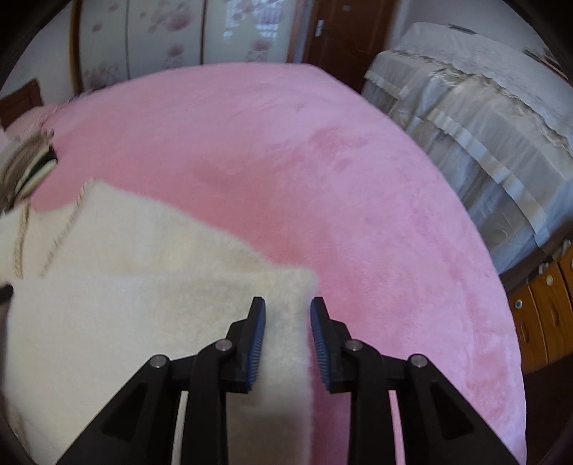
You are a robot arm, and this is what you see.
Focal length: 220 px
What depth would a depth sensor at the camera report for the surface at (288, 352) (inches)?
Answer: 4.7 in
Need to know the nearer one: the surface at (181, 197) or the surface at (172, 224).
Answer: The surface at (172, 224)
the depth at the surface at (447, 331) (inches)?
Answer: 5.6 in
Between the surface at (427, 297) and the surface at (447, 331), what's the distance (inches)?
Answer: 1.5 in
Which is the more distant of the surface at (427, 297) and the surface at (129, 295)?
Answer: The surface at (427, 297)
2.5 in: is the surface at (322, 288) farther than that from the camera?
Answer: Yep
